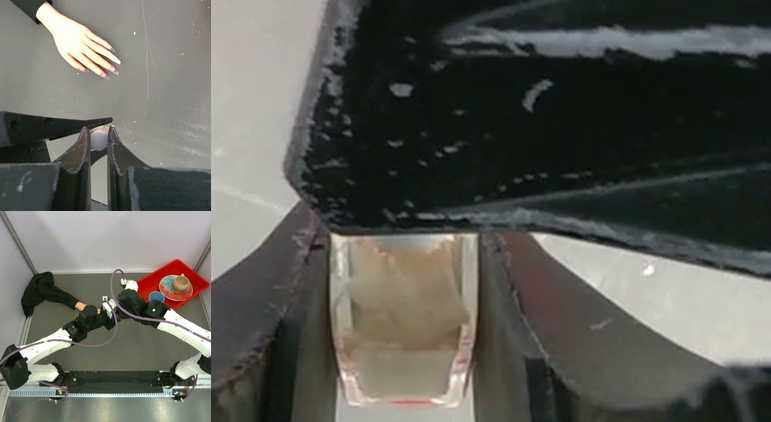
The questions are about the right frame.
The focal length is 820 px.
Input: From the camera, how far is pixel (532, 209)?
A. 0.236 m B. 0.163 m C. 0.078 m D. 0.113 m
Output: C
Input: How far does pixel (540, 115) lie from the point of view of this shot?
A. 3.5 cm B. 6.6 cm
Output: B
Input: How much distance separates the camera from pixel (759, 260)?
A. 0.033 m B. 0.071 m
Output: B
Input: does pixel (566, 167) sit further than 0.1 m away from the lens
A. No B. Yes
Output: A
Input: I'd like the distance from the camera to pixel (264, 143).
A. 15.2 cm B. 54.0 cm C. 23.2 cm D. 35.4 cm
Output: D
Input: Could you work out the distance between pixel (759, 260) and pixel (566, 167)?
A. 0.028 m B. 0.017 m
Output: B
